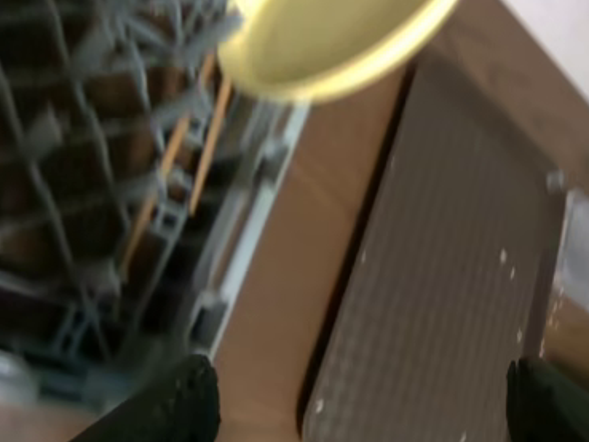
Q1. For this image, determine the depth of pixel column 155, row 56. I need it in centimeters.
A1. 35 cm.

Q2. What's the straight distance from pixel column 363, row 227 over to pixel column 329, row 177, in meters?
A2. 0.06 m.

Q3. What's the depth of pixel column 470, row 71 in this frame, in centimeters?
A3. 56 cm.

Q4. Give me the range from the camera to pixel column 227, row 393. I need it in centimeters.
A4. 38 cm.

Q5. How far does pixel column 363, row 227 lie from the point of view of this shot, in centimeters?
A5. 46 cm.

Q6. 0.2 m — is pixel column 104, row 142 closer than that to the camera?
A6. No.

